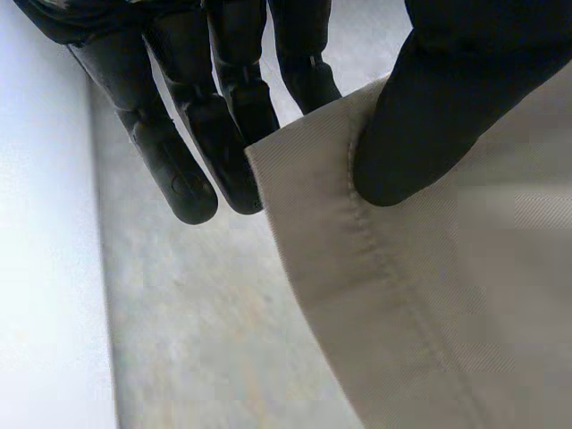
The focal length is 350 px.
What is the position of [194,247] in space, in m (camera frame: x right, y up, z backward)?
(-0.285, -0.092, -1.082)

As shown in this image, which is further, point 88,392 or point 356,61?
point 356,61

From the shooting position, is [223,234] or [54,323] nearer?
[54,323]

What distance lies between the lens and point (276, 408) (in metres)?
0.96

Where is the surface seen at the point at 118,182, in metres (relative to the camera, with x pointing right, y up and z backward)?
(-0.544, 0.112, -1.128)

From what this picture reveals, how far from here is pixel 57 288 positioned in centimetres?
86.9

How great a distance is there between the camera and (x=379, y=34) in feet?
3.74

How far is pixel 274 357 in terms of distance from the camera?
98.8 centimetres

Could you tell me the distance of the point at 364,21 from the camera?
1152mm

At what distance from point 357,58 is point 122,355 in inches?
46.18

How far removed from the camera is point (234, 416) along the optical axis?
97.3cm

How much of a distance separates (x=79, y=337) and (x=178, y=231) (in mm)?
385

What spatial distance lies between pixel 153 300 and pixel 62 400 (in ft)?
1.06

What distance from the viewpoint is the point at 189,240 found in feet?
3.57

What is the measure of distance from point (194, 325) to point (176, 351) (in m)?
0.09

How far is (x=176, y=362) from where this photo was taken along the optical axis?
1.02m

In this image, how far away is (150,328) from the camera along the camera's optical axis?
3.423 feet

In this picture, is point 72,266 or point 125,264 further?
point 125,264

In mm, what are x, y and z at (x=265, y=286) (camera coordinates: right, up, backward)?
(-62, -203, -1033)

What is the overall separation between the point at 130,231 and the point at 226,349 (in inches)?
18.57

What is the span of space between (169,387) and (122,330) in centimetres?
22.0
